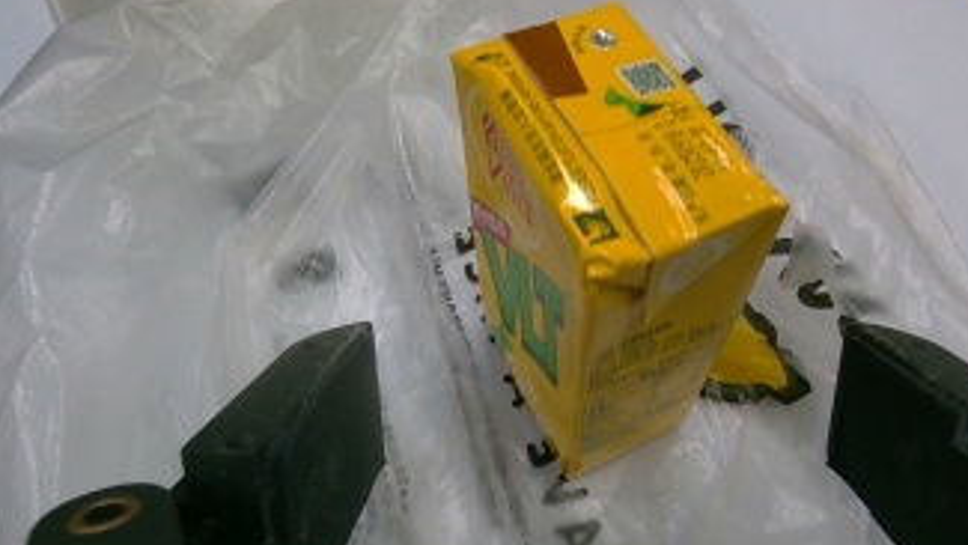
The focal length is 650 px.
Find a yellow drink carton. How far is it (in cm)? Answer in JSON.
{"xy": [626, 209], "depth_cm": 11.0}
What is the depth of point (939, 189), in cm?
26.2
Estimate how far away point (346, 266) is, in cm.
22.8
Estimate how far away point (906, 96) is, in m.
0.290
